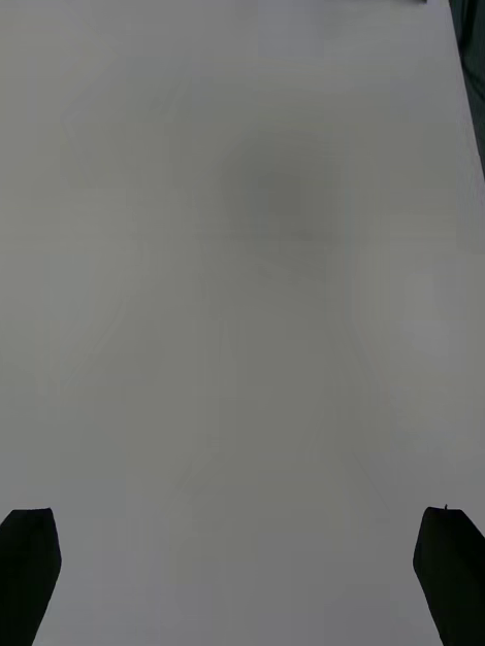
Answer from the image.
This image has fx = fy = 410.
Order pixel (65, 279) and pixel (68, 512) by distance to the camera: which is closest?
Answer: pixel (68, 512)
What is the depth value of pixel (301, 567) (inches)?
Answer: about 11.2 in
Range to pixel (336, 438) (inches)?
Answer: about 12.3 in
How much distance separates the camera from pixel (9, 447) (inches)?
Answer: about 12.5 in
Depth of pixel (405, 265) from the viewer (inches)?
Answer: about 14.0 in
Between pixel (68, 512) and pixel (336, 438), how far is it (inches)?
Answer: about 8.3 in
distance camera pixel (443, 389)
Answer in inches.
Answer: about 12.6 in
